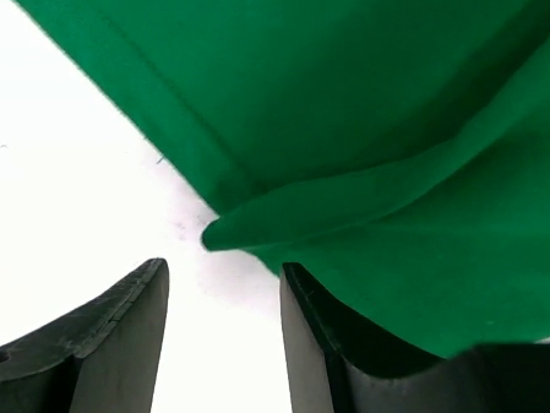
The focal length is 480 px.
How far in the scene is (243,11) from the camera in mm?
128

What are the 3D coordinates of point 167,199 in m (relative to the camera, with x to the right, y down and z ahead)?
(-0.039, -0.003, 0.172)

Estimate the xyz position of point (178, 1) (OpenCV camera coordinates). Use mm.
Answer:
(-27, -57, 131)

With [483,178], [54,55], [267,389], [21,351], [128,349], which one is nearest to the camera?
[21,351]

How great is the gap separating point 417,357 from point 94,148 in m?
0.14

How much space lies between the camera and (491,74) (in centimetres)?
12.0

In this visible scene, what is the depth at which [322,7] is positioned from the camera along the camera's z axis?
0.404ft

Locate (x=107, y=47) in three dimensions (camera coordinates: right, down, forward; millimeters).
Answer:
(-51, -48, 142)

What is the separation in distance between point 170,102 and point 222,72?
0.02m

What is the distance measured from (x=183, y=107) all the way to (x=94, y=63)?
31 mm

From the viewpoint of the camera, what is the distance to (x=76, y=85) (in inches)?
6.15

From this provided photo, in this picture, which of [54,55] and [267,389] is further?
[267,389]

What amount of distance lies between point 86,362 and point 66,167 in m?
0.12

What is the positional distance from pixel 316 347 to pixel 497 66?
81 mm

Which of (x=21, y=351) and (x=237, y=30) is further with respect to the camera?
(x=237, y=30)

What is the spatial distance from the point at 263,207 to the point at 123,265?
0.265 feet

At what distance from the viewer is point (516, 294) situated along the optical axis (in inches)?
5.91

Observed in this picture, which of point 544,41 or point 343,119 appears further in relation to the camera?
point 343,119

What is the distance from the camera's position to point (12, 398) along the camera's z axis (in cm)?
4.9

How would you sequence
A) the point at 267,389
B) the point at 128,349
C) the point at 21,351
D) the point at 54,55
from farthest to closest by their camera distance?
the point at 267,389, the point at 54,55, the point at 128,349, the point at 21,351

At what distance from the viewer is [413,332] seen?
0.17 m

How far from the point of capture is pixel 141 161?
0.17 meters

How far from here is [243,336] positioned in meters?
0.20
